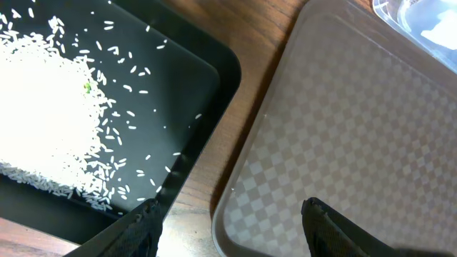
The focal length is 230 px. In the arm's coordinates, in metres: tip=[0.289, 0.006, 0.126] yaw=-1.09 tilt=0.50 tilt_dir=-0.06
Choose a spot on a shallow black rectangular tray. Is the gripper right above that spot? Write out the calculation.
Shallow black rectangular tray: pixel (208, 79)
Spot straight below the gripper: (196, 166)
Gap right in the picture ≈ 0.015 m
Gap up in the picture ≈ 0.077 m
Picture right, in the arm's axes = (cos(yaw), sin(yaw)) = (cos(-1.09), sin(-1.09)) = (0.462, -0.887)
Picture up, in the arm's axes = (-sin(yaw), cos(yaw)) = (0.887, 0.462)
Move = gap right · picture right + gap up · picture up = 0.015 · (0.462, -0.887) + 0.077 · (0.887, 0.462) = (0.075, 0.022) m
Goal = tip + move = (0.289, 0.006) + (0.075, 0.022) = (0.364, 0.028) m
Length of the move = √(0.075² + 0.022²) = 0.078 m
Lined up (within 0.02 m)? 0.078 ≥ 0.02, so no
